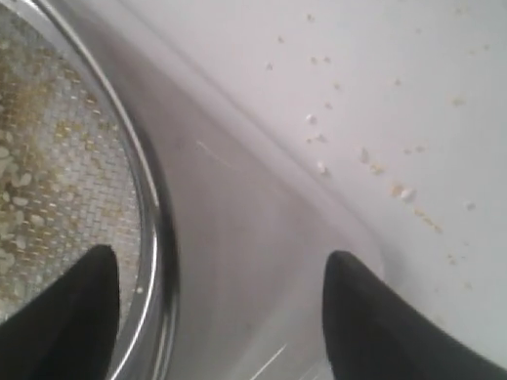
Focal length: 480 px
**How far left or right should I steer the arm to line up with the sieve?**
Left 2.9 inches.

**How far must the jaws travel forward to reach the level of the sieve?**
1.7 inches.

